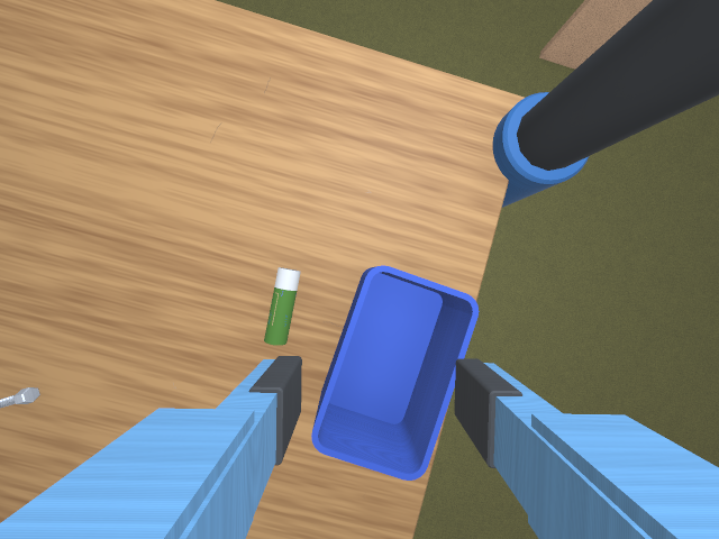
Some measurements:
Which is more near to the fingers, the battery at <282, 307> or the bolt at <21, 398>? battery
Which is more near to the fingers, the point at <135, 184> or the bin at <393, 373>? bin at <393, 373>
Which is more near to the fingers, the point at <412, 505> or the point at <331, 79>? point at <412, 505>
